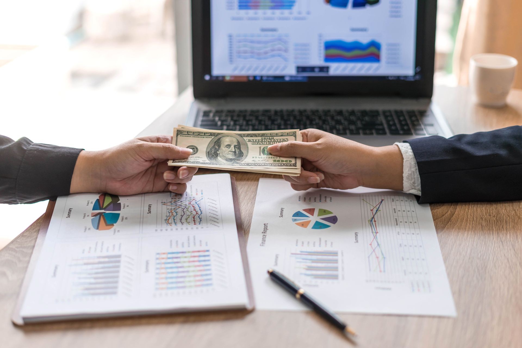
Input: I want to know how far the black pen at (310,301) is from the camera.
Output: 687 mm.
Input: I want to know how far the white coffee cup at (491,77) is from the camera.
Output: 1060 mm.
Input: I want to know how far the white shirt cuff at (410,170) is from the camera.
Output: 841 mm.
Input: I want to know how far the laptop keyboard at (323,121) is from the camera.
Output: 998 mm.
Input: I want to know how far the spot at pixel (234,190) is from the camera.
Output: 864 mm.
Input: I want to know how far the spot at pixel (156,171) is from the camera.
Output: 859 mm.
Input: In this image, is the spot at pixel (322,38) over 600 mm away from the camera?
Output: Yes.
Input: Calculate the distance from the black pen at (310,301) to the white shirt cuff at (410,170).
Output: 243 mm.
